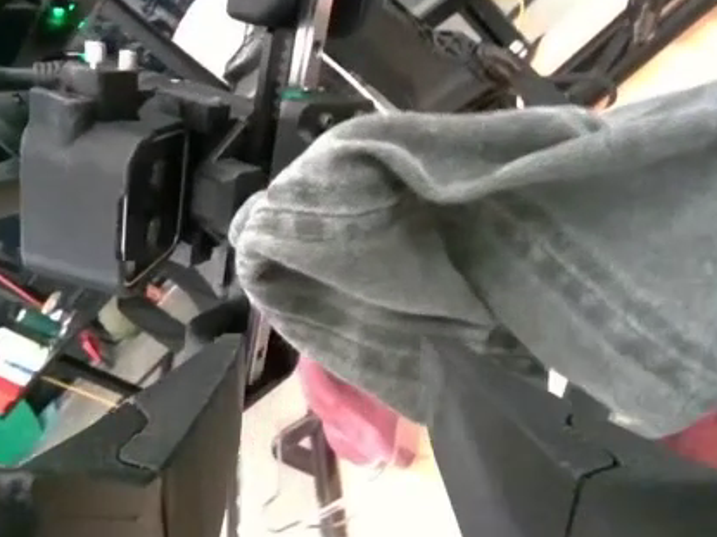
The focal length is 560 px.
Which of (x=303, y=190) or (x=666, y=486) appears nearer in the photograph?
(x=666, y=486)

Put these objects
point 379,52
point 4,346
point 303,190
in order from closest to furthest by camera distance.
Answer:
point 303,190 → point 379,52 → point 4,346

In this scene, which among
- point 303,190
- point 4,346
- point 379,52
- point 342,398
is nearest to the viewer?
point 303,190

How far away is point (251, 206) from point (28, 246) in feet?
0.268

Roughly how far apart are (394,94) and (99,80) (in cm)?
46.2

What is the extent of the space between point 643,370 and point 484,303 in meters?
0.040

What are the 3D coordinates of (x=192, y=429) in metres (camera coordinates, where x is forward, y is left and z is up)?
(0.068, 0.021, -0.020)

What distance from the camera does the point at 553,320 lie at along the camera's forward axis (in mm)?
149

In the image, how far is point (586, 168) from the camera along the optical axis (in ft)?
0.413

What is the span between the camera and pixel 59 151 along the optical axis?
15.1 cm

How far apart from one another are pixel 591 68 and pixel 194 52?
94.7cm

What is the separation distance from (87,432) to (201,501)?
0.018m

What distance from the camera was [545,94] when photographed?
653mm

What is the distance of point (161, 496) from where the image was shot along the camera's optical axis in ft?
0.194

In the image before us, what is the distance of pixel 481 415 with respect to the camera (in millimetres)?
80

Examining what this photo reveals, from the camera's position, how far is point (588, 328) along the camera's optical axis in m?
0.146

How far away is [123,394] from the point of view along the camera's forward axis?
10.571 ft

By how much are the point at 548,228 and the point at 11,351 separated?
284.4 cm

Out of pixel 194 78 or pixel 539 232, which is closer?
pixel 539 232

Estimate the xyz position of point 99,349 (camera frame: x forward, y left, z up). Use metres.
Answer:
(4.416, 2.150, -0.676)

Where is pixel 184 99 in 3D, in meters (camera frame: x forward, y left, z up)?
(0.188, 0.061, 0.059)

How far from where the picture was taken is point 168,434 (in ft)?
0.214
